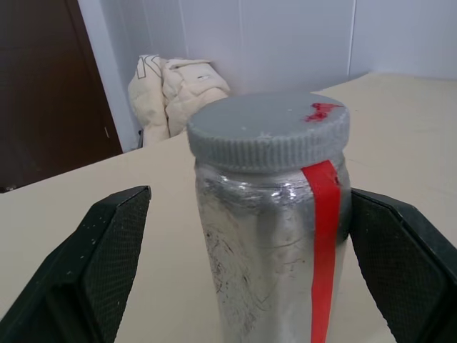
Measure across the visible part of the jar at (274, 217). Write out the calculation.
Real size ≈ 4.6 cm
Edges: (200, 219), (349, 216)
Apparent size = √((349 - 200)² + (219 - 216)²) = 149 px
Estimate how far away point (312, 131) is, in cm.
6.6
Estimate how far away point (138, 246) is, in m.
0.086
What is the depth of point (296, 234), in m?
0.074
